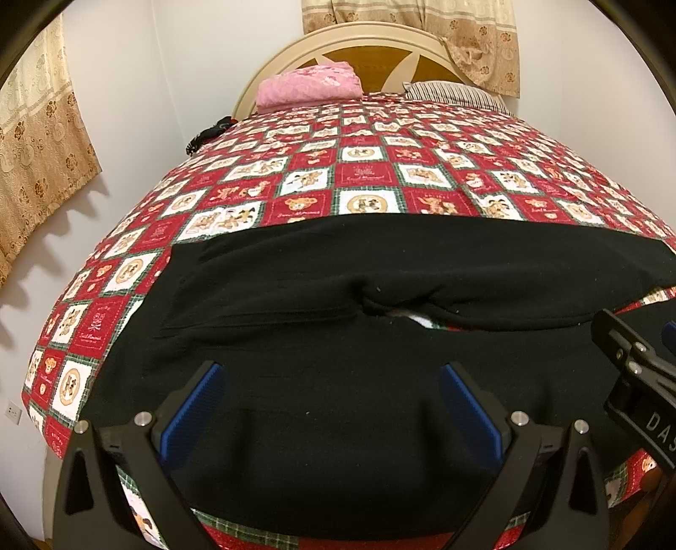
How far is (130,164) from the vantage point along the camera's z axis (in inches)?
39.61

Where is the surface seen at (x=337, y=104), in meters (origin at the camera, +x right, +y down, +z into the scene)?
(0.031, -0.821, 0.942)

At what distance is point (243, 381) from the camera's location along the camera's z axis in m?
0.155

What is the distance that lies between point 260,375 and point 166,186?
1.915ft

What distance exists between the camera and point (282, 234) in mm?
254

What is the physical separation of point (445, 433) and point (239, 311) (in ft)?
0.518

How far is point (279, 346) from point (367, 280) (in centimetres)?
7.5

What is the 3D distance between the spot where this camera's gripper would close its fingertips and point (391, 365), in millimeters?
44

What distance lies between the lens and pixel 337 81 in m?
0.951

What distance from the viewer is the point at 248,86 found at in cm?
117.7

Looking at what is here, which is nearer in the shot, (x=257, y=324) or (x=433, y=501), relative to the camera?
(x=433, y=501)

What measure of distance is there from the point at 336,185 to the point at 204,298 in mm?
226

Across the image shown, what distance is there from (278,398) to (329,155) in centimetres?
40.6

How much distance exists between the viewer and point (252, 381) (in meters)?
0.154

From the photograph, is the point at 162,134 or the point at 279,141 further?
the point at 162,134

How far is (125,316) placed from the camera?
224 mm

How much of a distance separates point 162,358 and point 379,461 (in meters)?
0.173

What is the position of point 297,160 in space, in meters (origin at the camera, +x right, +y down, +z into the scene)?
(-0.061, -0.233, 0.428)

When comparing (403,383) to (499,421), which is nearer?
(499,421)

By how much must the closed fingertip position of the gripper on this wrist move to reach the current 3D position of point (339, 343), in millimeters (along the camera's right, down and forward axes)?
(6, 0, 35)

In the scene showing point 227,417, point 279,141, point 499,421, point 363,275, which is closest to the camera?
point 499,421

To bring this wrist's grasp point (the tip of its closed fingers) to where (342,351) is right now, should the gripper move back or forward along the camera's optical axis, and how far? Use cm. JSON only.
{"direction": "forward", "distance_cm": 3.1}

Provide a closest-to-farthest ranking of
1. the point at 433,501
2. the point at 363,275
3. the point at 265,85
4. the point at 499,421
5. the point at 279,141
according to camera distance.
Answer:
the point at 499,421 → the point at 433,501 → the point at 363,275 → the point at 279,141 → the point at 265,85

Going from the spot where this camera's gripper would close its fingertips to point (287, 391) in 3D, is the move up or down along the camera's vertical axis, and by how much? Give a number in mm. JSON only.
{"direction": "down", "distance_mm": 27}

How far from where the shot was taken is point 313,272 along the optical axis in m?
0.215

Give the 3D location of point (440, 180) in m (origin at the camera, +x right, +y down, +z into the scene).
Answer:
(0.159, -0.159, 0.330)

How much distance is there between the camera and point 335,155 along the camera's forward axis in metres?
0.415
